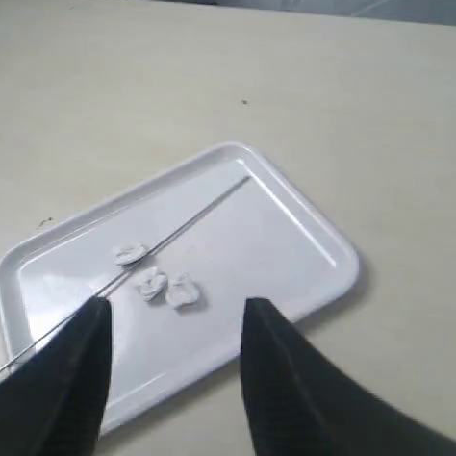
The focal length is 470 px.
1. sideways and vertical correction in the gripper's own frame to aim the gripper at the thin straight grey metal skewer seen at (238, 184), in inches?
2.2 inches right, then 2.4 inches down
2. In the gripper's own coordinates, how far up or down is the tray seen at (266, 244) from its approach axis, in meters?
0.090 meters down
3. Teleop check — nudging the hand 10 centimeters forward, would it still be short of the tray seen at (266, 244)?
Yes
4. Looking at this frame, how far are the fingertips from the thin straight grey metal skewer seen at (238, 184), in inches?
Approximately 12.6 inches
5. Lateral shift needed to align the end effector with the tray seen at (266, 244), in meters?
0.072 meters right
